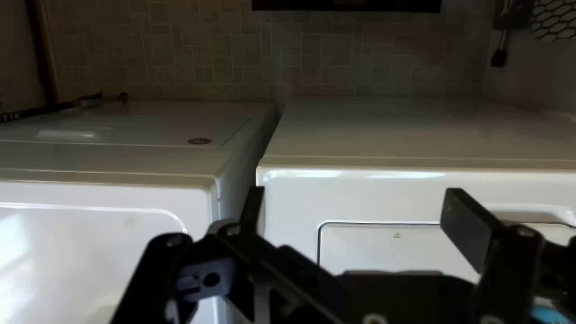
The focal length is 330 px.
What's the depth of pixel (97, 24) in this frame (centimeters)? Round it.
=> Depth: 92 cm.
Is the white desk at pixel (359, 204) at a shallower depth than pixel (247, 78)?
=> yep
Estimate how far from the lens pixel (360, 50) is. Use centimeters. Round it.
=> About 89 cm from the camera.
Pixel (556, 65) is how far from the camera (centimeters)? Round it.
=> Approximately 66 cm.
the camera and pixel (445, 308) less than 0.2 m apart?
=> yep
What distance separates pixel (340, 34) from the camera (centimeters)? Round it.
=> It's roughly 88 cm from the lens.
